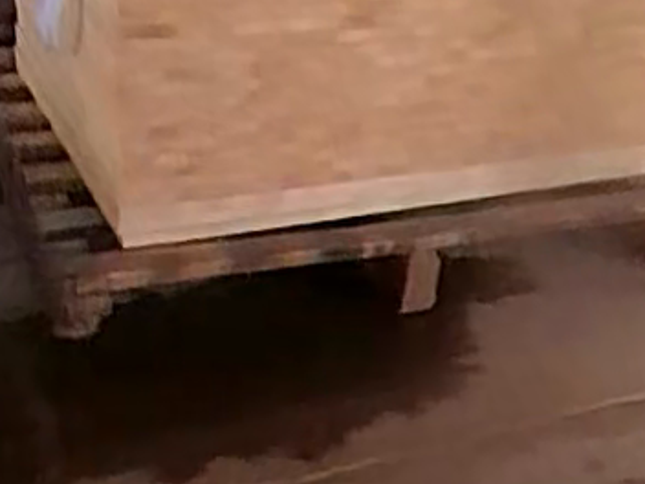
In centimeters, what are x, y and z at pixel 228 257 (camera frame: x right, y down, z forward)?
(-11.0, 1.8, 135.4)

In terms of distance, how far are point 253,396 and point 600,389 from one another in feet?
1.355

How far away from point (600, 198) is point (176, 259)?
58.9 centimetres

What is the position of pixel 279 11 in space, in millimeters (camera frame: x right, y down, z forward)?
(-49, -264, 1307)

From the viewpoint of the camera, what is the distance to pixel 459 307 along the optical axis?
150.2cm

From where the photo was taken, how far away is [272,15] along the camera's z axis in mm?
1299

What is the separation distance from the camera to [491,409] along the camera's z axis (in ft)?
4.366

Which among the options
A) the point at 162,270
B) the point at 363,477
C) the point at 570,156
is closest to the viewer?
the point at 363,477

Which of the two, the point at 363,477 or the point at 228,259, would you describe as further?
the point at 228,259

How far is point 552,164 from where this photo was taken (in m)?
1.515

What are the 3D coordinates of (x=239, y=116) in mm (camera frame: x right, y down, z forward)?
(-94, -142, 1300)

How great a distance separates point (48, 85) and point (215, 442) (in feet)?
1.797

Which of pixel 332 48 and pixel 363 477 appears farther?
pixel 332 48

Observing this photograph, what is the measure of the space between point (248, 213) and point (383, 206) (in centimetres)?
18.6

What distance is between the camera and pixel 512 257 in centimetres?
152.9

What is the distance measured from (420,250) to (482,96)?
21.3cm

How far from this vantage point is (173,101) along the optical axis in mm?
1283

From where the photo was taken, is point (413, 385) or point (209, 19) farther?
point (413, 385)

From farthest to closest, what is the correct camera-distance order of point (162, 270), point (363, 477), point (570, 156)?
1. point (570, 156)
2. point (162, 270)
3. point (363, 477)

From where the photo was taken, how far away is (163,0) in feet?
3.971

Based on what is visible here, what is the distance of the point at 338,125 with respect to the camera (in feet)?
4.509

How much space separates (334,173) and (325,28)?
7.47 inches

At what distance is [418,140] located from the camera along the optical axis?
1.433 m
